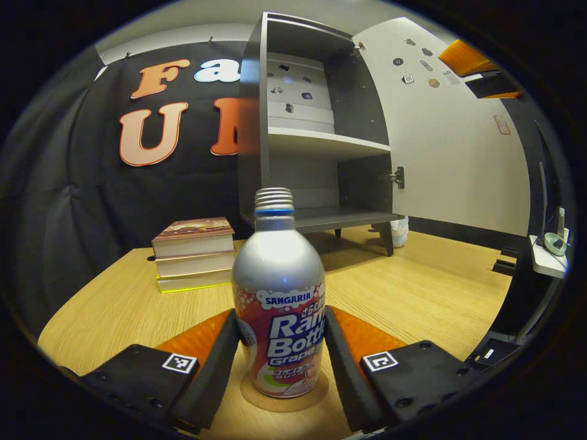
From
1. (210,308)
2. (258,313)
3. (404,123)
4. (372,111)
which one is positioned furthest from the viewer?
(372,111)

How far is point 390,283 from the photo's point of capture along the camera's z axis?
0.358 metres

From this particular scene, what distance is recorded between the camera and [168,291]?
325 millimetres

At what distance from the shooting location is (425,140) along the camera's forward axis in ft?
1.132

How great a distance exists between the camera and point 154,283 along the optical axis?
0.353 meters

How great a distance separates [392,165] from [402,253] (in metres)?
0.289

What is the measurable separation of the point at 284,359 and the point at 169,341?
0.072 m

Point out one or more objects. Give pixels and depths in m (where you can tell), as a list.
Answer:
- bottle (279, 293): 0.095 m
- wooden table (427, 293): 0.295 m
- round coaster (285, 403)

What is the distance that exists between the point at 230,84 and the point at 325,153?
24.24 inches

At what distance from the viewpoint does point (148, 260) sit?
0.499 meters

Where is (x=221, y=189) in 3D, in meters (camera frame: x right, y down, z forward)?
(-0.271, -0.131, 0.708)

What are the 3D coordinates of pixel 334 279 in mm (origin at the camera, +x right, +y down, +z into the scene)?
(88, 144, 402)

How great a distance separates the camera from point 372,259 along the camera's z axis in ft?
1.637

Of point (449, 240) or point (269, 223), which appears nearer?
point (269, 223)

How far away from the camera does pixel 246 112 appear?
429mm

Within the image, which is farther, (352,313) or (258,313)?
(352,313)

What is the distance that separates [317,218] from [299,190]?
0.225m

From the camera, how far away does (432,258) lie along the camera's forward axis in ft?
1.512
